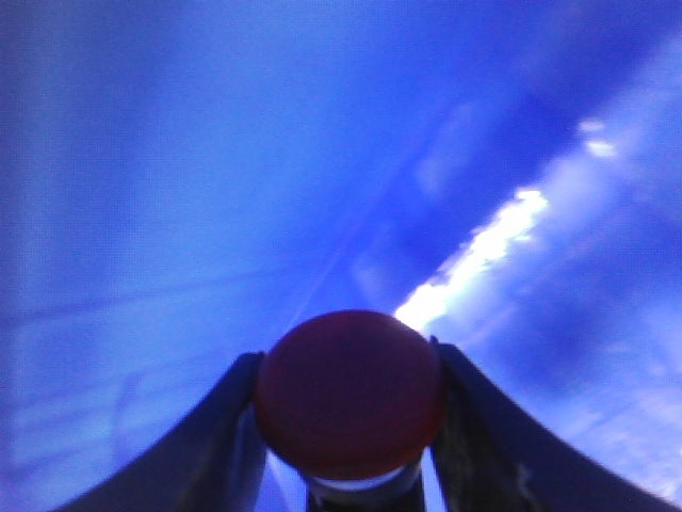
What depth would a depth sensor at the camera report for the point at column 536, row 58, in meters? Just the number.
Answer: 0.141
From the camera's point of view, which is nearer: the point at column 454, row 89 or the point at column 359, row 427?
Answer: point at column 359, row 427
distance from camera to the point at column 450, row 21, in meters? Just the number.
Answer: 0.137
From where this photo was taken, how far away is the point at column 61, row 40, in meters? Just the number.
Answer: 0.097
how far away is the point at column 359, row 427 from the point at column 536, row 58
In meters, please. Just the number.
Answer: 0.109
is the camera less than 0.05 meters away from the point at column 5, row 97
Answer: no
How far is the point at column 454, row 89 located from the point at column 450, row 21, in meters? Just the number.
Answer: 0.023
